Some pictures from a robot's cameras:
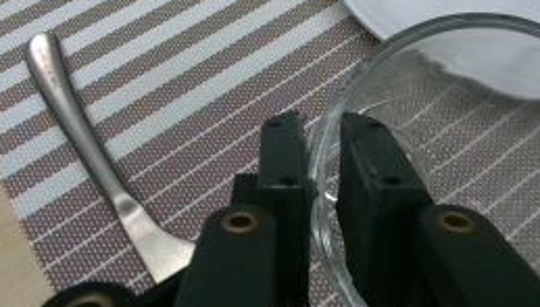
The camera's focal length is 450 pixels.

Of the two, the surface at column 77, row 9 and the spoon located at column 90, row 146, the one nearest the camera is the spoon located at column 90, row 146.
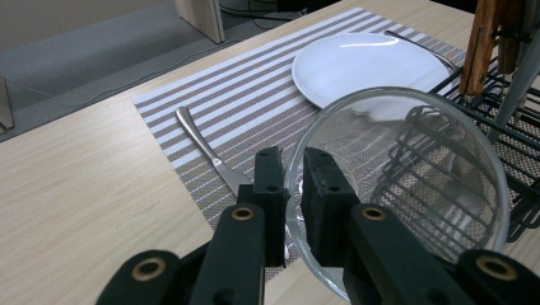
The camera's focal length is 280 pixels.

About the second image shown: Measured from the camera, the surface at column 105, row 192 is 28.1 centimetres away.
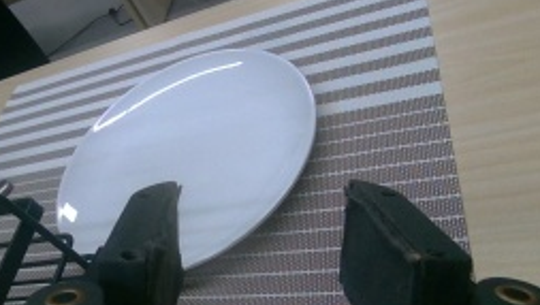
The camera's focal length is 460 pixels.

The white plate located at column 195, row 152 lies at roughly 33.3 centimetres from the camera.
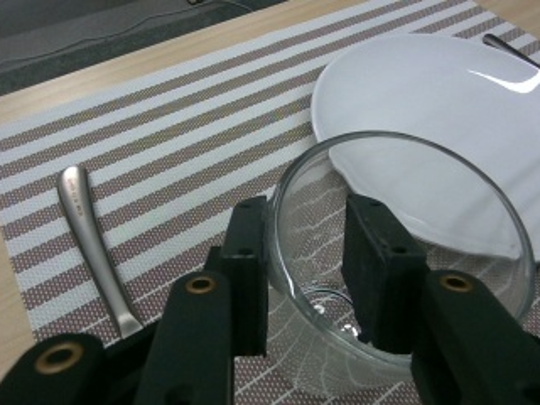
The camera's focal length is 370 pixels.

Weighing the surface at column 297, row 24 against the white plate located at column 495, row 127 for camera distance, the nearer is the white plate located at column 495, row 127.
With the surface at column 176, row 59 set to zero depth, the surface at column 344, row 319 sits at -11.4 centimetres.
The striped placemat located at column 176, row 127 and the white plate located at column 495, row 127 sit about 22.5 centimetres from each other.
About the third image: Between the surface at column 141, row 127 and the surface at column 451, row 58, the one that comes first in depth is the surface at column 451, row 58.
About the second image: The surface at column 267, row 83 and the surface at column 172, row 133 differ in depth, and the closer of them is the surface at column 172, row 133.
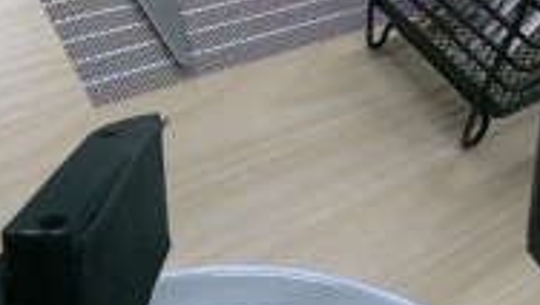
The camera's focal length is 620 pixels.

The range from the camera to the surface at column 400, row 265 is 20.6 centimetres.
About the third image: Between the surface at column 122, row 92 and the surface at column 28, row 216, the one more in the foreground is the surface at column 28, row 216.
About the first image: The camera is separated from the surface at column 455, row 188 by 18.8 centimetres.
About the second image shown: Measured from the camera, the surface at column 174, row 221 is 25.7 centimetres away.
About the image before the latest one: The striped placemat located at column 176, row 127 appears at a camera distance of 25.0 centimetres.
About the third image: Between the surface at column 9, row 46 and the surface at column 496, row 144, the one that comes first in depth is the surface at column 496, row 144.
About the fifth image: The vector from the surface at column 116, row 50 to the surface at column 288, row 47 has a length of 7.1 centimetres.
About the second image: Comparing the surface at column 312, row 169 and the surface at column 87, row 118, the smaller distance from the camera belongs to the surface at column 312, row 169.
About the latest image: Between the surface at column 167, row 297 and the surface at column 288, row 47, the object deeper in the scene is the surface at column 288, row 47.
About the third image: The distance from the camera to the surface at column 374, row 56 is 33.9 centimetres.
